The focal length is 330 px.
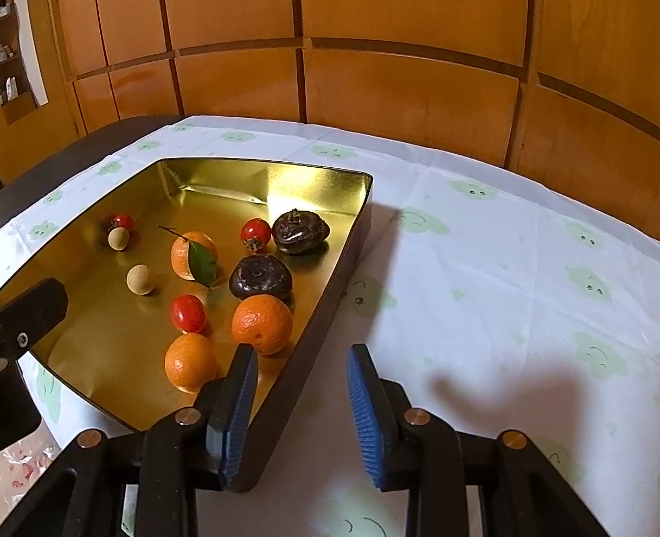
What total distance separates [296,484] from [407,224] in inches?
10.18

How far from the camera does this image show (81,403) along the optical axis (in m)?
0.181

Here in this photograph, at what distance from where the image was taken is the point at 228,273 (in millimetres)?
282

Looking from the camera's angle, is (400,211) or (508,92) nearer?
(400,211)

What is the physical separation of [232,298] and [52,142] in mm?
2671

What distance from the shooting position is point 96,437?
0.197 feet

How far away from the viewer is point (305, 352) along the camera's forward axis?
18.4 centimetres

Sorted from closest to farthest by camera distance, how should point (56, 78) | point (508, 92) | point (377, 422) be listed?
1. point (377, 422)
2. point (508, 92)
3. point (56, 78)

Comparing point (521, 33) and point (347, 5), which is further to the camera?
point (347, 5)

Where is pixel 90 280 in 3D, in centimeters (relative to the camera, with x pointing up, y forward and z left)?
(-1.3, 27.2, 23.8)

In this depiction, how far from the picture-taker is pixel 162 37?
59.4cm

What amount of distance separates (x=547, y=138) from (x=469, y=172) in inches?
5.60

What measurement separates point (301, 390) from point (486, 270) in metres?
0.200

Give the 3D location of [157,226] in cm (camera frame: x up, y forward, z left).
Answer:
(4.8, 33.8, 19.4)

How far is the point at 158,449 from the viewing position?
6.1cm

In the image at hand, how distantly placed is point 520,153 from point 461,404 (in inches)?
16.01

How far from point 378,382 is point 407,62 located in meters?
0.493

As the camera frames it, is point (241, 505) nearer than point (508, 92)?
Yes

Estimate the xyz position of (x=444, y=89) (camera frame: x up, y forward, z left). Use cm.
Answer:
(26.6, 42.9, -17.8)

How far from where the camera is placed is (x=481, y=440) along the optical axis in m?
0.074

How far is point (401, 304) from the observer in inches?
10.10

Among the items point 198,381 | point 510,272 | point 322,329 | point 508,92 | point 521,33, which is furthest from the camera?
point 508,92

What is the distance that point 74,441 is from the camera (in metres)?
0.056
